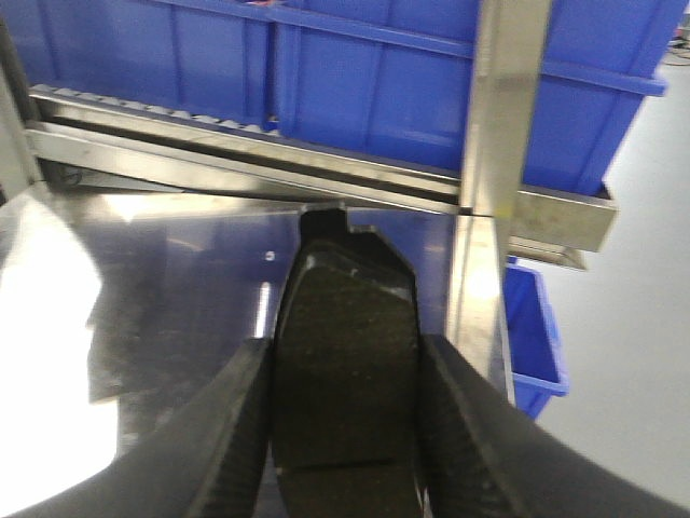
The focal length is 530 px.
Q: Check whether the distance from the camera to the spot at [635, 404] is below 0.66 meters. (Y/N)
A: N
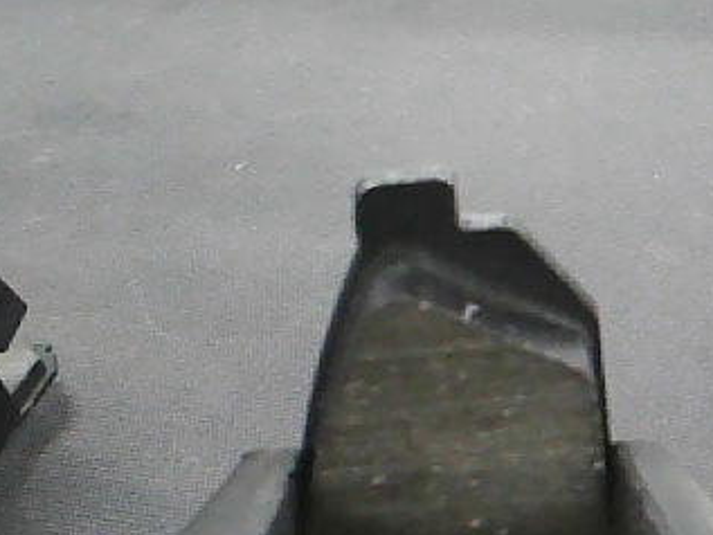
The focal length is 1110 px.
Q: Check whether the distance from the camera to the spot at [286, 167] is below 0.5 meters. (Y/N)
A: N
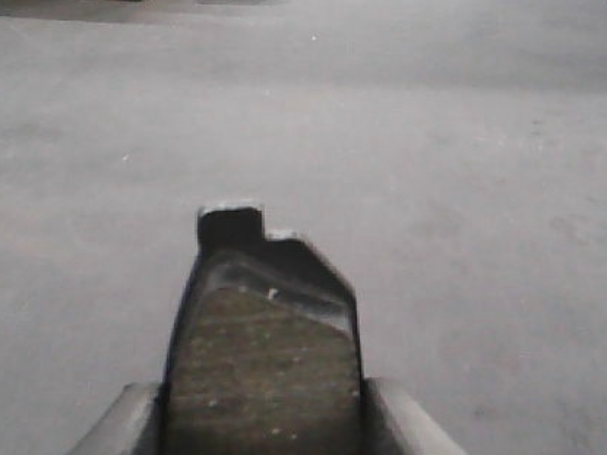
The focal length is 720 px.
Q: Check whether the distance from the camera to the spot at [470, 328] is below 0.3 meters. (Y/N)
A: N
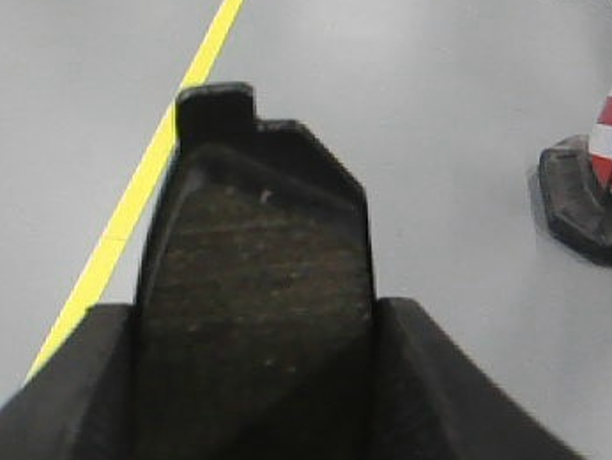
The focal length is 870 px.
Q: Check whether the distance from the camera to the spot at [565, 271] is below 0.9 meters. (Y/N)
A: N
